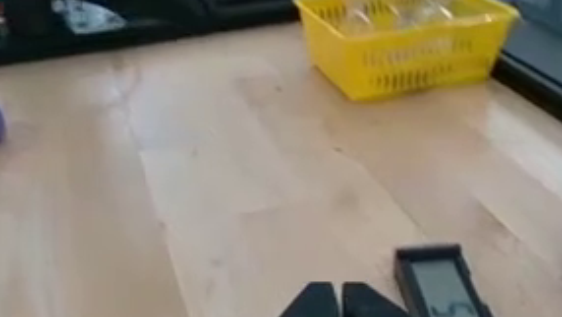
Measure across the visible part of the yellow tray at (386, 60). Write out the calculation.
Real span ≈ 16.2 cm
Opposite edges: (309, 50), (512, 24)
Span in the image = sqrt((512 - 309)^2 + (50 - 24)^2) = 205 px
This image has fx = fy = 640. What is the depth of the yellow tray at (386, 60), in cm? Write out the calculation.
Distance from the camera = focal length * real span / span in the image = 640 * 16.2 / 205 = 50.6 cm
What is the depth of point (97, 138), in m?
0.47
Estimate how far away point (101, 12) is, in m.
0.63
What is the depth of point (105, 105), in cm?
51.7
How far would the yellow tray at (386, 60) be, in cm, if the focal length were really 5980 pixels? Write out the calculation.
Distance from the camera = focal length * real span / span in the image = 5980 * 16.2 / 205 = 472.6 cm
